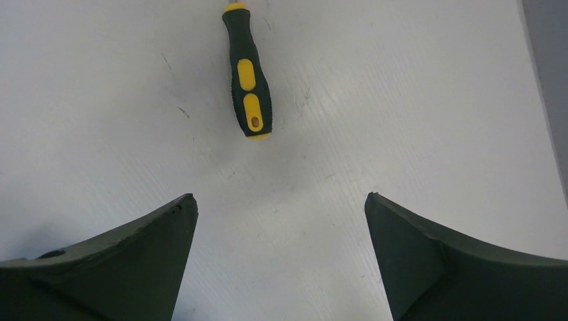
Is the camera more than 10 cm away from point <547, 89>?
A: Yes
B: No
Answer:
A
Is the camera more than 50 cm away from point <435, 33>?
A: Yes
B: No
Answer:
B
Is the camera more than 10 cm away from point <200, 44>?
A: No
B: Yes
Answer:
B
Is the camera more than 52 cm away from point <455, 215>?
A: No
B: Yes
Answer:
A
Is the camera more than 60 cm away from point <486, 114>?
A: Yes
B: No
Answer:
B
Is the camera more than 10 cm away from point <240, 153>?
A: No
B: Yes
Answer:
B
